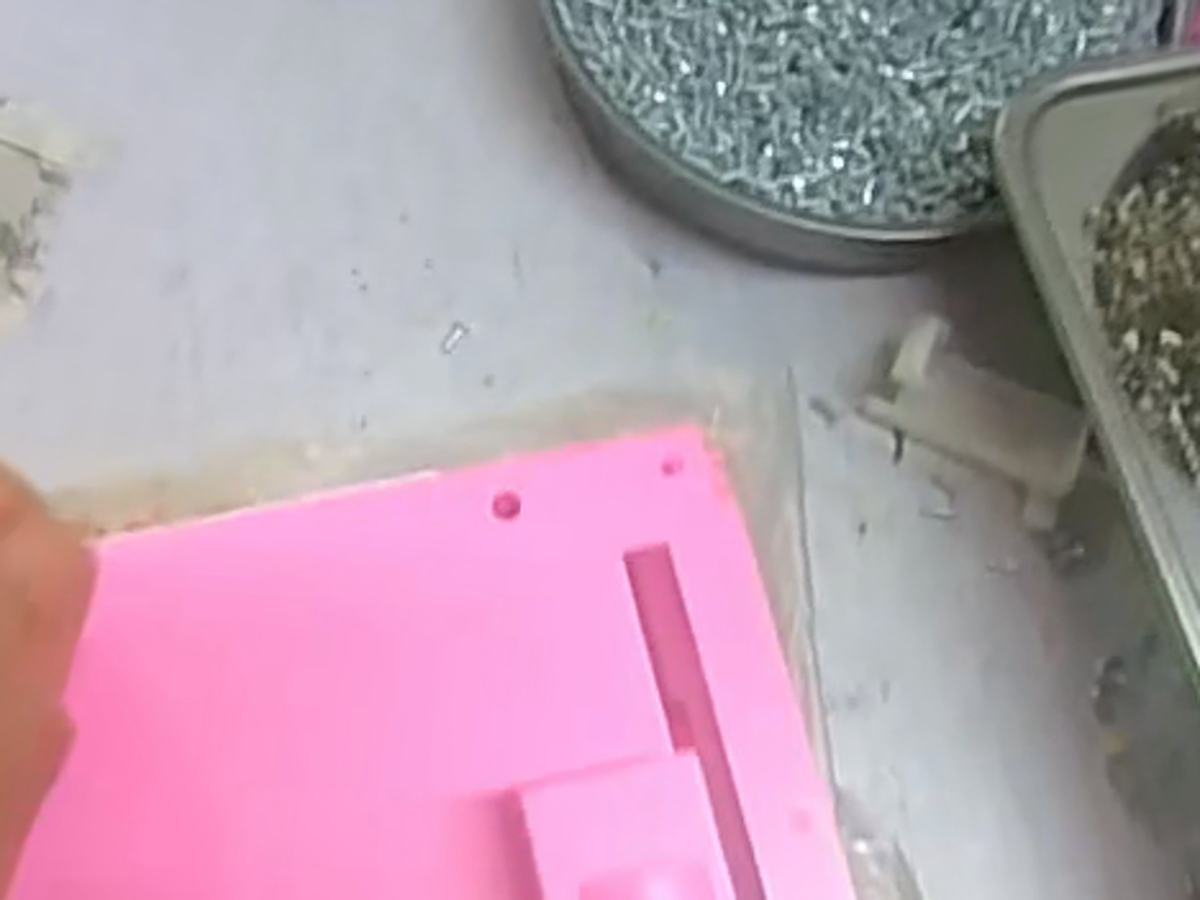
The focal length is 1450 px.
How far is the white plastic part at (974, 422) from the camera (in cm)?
27.9
